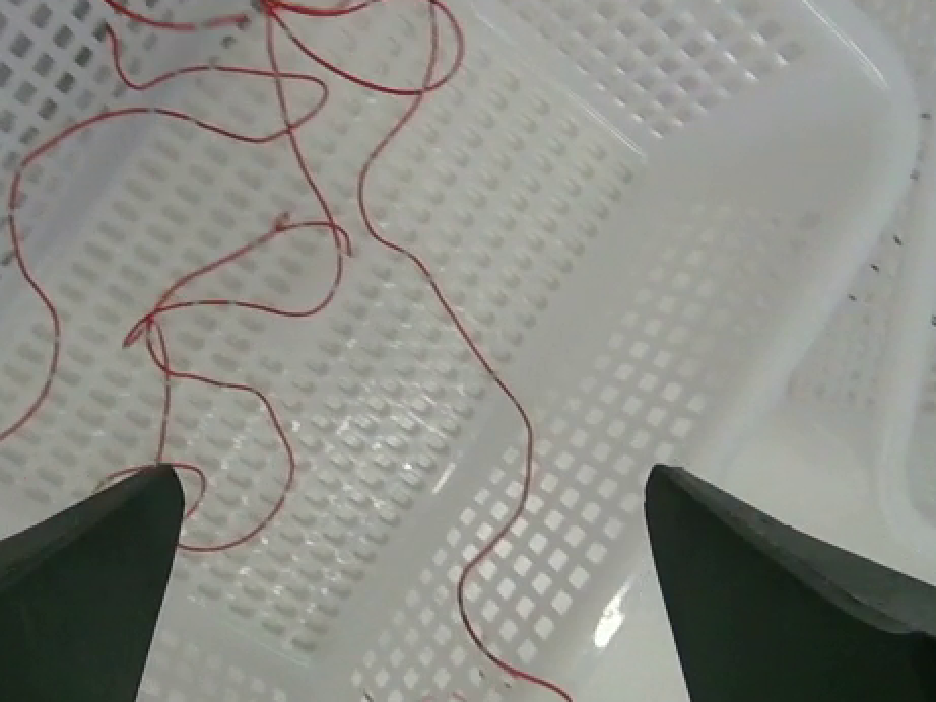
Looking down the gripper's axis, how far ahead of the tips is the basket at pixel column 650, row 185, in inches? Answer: Still 8.0 in.
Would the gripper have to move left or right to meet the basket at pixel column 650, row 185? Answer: Right.
